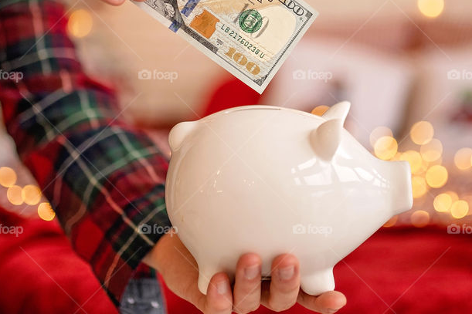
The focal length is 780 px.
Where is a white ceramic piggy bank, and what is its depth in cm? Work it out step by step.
Location: (277, 190)
Opposite edges: (166, 185), (412, 197)
Size in pixels = √((412 - 166)² + (197 - 185)²) = 246 px
Actual size ≈ 14.1 cm
Depth = focal length × actual size / size in pixels = 780 × 14.1 / 246 = 44.7 cm
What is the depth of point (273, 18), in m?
0.55
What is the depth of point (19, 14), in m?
0.61
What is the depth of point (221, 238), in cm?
44.5
